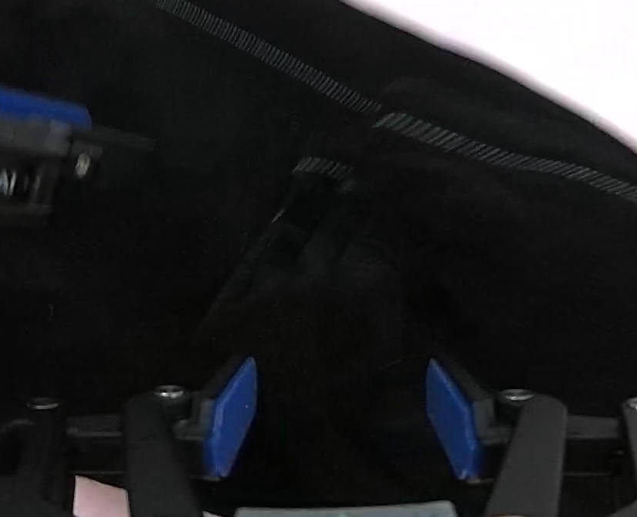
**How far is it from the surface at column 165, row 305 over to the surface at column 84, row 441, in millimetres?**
about 118 millimetres

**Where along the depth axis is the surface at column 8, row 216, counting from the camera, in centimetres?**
about 12.4 centimetres

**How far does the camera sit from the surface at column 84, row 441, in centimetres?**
about 8.6 centimetres

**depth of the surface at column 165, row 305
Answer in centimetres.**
about 20.2 centimetres

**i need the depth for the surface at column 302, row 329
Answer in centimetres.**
about 19.0 centimetres

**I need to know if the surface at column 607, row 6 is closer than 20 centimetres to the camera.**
nope

